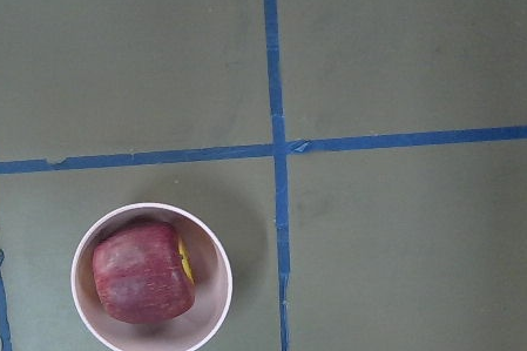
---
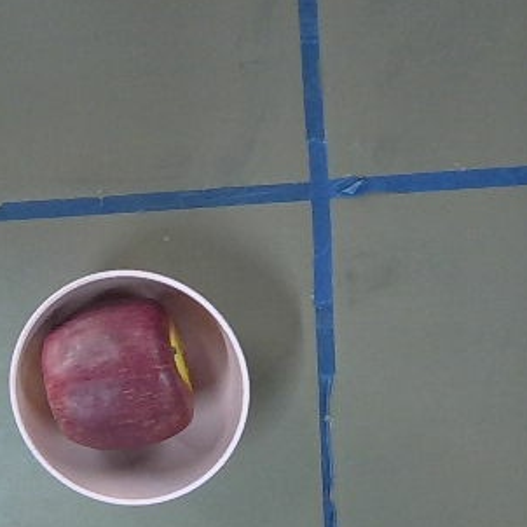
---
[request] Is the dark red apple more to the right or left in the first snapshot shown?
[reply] left
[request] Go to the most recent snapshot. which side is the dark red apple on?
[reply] left
